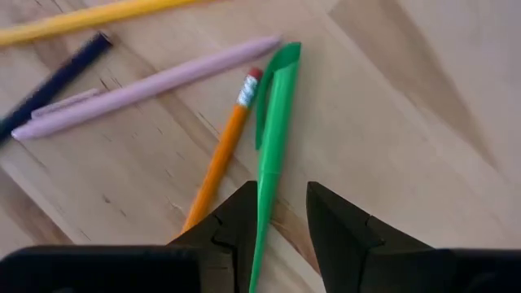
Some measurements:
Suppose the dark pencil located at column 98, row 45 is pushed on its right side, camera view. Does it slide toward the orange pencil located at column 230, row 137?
no
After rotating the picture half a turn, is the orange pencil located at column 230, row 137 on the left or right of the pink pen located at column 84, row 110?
left
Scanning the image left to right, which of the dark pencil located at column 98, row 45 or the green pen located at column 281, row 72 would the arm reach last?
the green pen
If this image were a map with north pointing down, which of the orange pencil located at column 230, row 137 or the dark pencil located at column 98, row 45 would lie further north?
the orange pencil
